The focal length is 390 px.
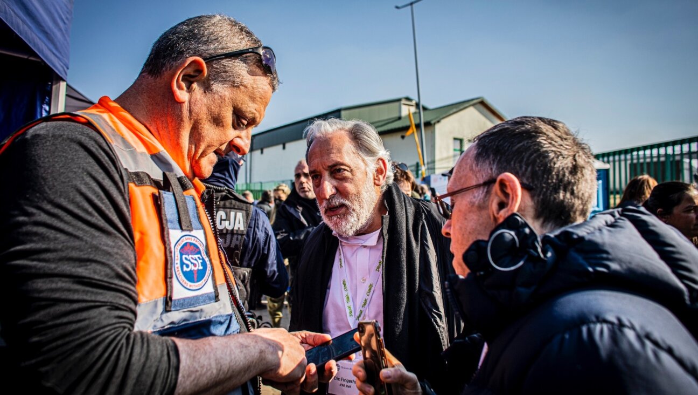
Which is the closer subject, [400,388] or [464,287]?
[464,287]

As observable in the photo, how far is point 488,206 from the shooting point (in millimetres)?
1273

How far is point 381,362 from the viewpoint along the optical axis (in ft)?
4.92

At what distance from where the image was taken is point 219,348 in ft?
3.60

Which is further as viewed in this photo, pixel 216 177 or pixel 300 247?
pixel 300 247

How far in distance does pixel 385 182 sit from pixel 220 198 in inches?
47.8

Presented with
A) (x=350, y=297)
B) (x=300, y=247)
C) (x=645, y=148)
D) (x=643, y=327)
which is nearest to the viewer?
(x=643, y=327)

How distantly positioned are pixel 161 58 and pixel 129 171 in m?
0.52

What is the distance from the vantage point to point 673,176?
7844 mm

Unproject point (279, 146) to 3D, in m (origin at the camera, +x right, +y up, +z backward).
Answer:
(-6.88, 5.06, -39.06)

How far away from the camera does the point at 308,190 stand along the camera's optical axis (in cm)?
526

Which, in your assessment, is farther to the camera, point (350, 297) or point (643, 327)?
point (350, 297)

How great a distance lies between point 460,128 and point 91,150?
29.7 metres

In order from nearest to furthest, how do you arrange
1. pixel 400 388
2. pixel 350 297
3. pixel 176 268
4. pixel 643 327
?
pixel 643 327 < pixel 176 268 < pixel 400 388 < pixel 350 297

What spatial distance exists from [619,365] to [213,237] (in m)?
1.23

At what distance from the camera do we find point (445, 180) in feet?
28.3

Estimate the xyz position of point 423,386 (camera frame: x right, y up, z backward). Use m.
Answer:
(0.30, -0.77, -1.60)

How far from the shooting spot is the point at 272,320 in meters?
5.82

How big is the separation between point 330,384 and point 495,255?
1.46 meters

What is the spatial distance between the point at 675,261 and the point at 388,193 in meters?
1.70

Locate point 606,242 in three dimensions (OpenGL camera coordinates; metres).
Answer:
(0.64, -0.11, -0.98)

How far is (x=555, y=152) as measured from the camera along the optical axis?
3.89 ft

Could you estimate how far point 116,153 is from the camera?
1.11m
